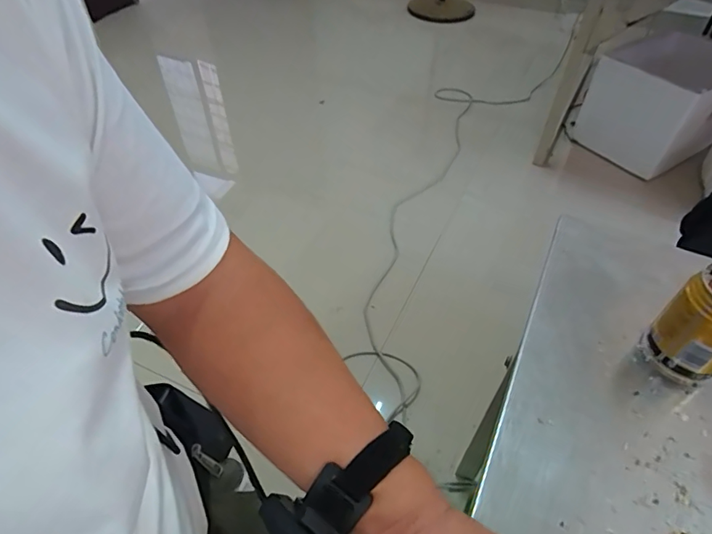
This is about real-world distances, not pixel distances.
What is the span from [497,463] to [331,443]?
0.479 feet

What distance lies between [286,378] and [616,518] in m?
0.255

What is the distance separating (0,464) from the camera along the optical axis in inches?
6.86

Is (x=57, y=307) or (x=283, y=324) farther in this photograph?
(x=283, y=324)

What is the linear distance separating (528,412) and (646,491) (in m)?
0.094

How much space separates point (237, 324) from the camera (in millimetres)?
312

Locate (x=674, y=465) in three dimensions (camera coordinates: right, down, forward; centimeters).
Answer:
(24.5, 15.3, 35.6)

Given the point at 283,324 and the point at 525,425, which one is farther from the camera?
the point at 525,425

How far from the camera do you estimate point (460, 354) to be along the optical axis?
168.7 cm

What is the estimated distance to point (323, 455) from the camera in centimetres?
29.3

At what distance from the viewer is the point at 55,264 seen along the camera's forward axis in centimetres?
19.5

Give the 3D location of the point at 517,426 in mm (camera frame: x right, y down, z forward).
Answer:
(131, 129, 378)

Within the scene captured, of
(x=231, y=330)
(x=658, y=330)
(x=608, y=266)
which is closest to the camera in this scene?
(x=231, y=330)

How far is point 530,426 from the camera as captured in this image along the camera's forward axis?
0.377 metres

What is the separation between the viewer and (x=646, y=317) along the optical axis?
440 mm

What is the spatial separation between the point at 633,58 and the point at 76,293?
6.733 ft

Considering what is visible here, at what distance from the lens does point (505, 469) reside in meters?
0.356

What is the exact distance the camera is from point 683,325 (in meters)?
0.382

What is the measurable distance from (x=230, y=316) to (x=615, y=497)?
30.7cm

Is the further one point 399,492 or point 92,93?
point 399,492

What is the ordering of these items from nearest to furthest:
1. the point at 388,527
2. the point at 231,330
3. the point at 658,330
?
the point at 388,527 → the point at 231,330 → the point at 658,330

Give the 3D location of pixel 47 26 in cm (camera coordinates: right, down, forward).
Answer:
(-13.7, -10.6, 20.8)

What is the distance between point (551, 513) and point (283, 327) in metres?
0.232
